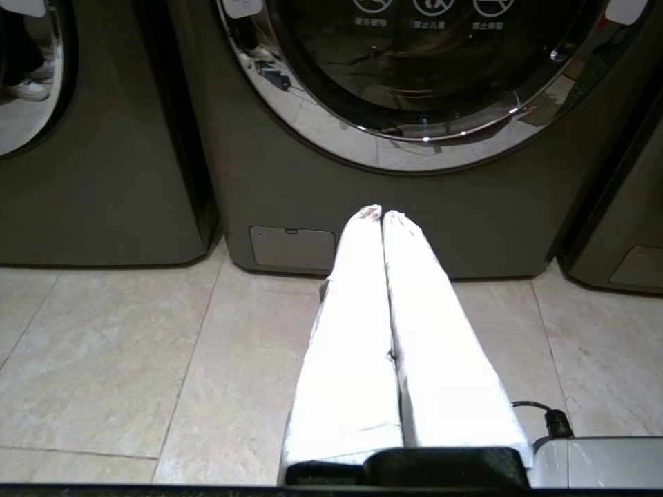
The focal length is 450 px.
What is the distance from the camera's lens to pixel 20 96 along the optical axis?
642mm

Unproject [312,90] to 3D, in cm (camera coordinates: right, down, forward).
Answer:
(-2.5, -22.0, 63.2)

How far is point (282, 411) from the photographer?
775 millimetres

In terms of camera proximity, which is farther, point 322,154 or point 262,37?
point 322,154

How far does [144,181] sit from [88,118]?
13.3 cm

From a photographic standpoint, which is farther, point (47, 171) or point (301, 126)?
point (47, 171)

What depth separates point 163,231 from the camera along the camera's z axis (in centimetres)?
88.5

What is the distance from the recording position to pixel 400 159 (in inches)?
27.69

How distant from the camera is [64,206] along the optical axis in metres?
0.829

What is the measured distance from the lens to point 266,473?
69.9 centimetres

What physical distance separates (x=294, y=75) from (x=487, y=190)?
0.368 meters

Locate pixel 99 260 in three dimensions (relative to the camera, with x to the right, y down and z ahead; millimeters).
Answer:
(-476, 24, 941)

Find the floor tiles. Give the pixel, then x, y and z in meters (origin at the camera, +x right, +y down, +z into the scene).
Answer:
(70, 358), at (-0.473, 0.200, 0.830)

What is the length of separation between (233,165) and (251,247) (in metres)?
0.197

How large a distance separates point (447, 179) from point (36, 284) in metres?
0.848

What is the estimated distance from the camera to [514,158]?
709 millimetres

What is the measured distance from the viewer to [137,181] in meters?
0.792

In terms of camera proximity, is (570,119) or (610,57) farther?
(570,119)
